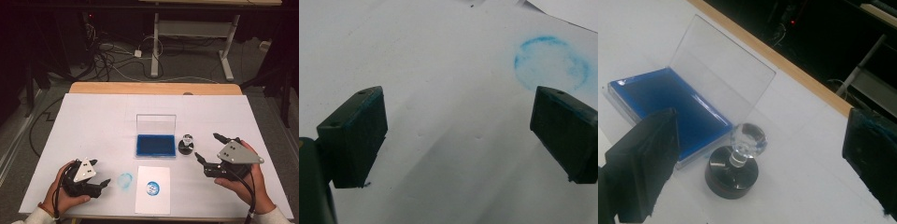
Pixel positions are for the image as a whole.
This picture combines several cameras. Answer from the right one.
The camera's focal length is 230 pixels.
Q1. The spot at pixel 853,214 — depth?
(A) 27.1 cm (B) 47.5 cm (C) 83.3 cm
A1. (A) 27.1 cm

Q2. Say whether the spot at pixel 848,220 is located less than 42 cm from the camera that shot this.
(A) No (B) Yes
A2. (B) Yes

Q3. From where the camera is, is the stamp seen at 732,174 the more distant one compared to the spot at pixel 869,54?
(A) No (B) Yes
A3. (A) No

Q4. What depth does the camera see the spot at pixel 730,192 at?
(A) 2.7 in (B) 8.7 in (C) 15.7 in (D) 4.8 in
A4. (B) 8.7 in

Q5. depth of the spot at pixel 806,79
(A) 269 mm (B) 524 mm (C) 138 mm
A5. (B) 524 mm

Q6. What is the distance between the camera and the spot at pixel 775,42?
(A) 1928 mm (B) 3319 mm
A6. (A) 1928 mm

